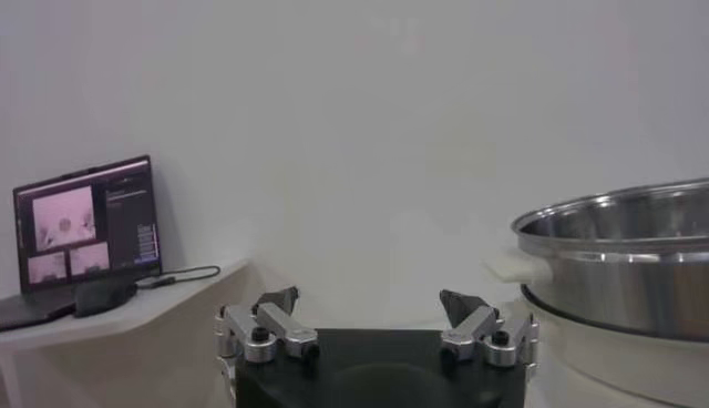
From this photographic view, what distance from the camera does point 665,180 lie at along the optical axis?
2.069 ft

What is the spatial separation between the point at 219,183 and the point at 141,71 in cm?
31.1

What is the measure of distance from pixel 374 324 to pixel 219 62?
0.637 meters

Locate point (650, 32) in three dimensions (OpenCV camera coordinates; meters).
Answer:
(0.504, -0.295, 0.617)

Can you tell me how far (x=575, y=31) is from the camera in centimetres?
64.8

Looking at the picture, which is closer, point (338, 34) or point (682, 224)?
point (682, 224)

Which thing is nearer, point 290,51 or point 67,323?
point 67,323

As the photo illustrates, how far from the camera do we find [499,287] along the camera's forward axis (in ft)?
2.306

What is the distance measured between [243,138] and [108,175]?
1.045 feet

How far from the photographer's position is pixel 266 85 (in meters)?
0.755

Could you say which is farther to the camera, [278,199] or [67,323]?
[278,199]

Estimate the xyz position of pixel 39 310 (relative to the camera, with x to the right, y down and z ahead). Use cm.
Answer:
(-49.6, 16.4, 56.4)

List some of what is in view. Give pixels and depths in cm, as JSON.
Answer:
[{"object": "laptop", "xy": [88, 227], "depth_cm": 79.6}]

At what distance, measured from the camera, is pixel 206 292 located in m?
0.793

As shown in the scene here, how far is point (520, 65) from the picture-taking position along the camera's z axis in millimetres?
668

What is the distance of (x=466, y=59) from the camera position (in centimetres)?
68.4

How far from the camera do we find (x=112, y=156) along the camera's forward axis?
82.4 centimetres

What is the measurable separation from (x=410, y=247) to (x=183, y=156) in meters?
0.526
